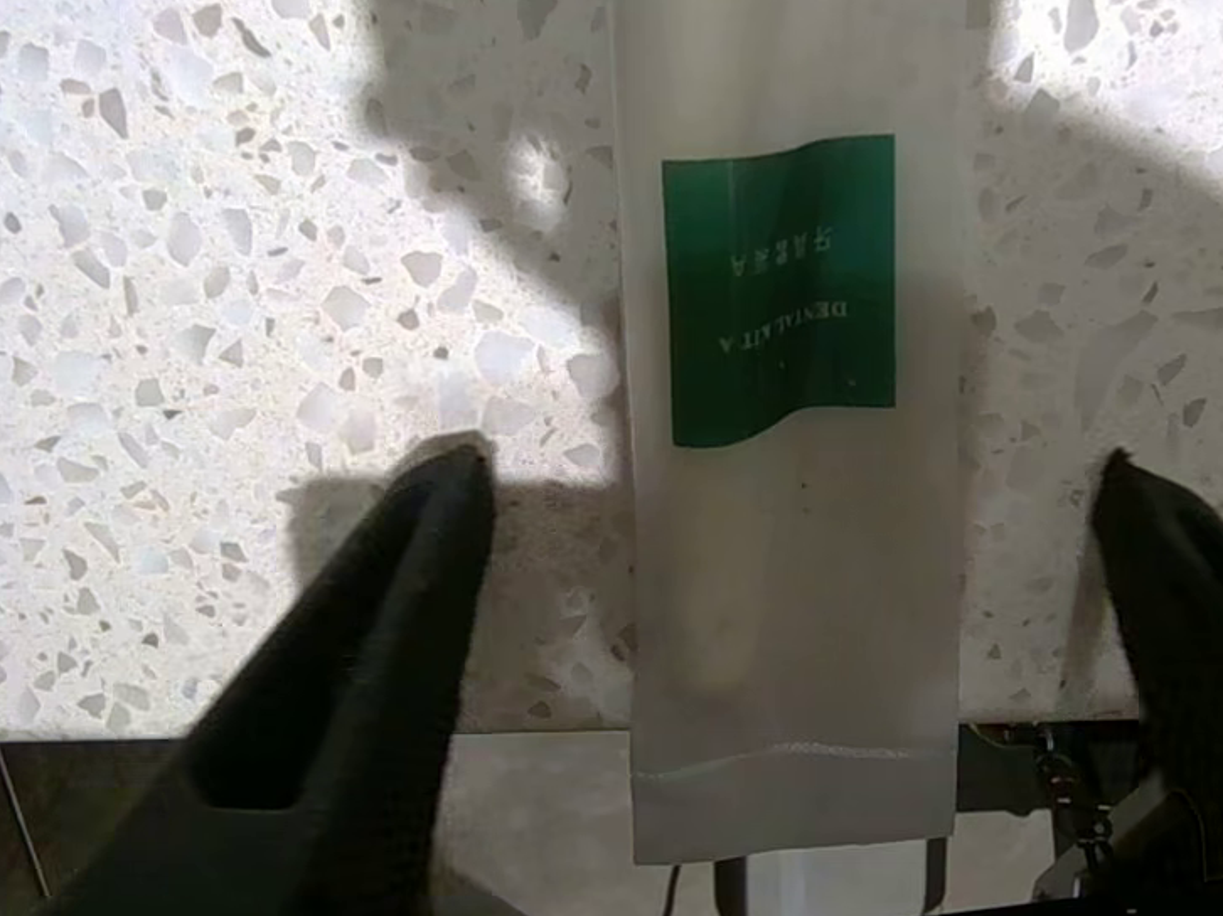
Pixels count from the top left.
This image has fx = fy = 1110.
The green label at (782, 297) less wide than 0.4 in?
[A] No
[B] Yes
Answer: A
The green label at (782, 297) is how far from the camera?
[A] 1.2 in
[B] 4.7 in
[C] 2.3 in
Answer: B
